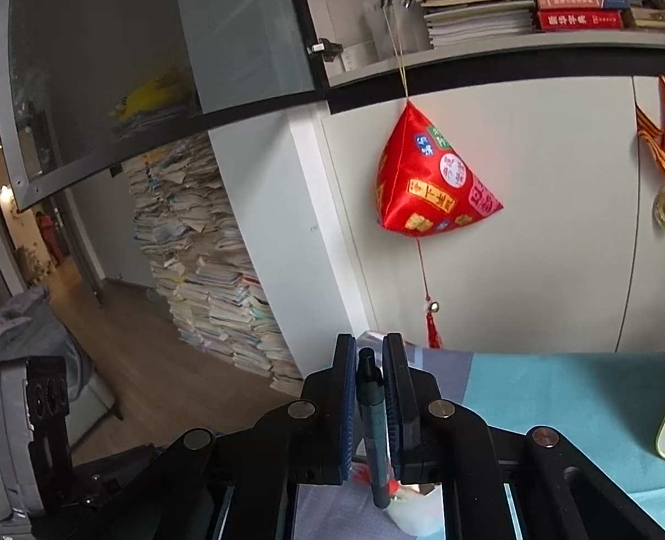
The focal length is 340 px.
Q1. Is the point at [129, 218] in front of the point at [447, 41], as seen from the camera?
(A) Yes
(B) No
A1. B

Q2. How far does the point at [606, 471] lie from the point of view of this shot?
(A) 18.5 centimetres
(B) 37.5 centimetres
A2. A

Q3. What's the depth of the point at [415, 2] in this frame?
(A) 24.8 centimetres
(B) 78.1 centimetres
(C) 44.0 centimetres
A3. C

Q4. Camera distance of the point at [212, 175]?
(A) 322.4 centimetres
(B) 164.8 centimetres
(C) 84.2 centimetres
A4. C

Q5. please estimate depth for the point at [364, 6]
(A) 48.5 centimetres
(B) 91.9 centimetres
(C) 173.9 centimetres
(D) 25.6 centimetres
A5. A

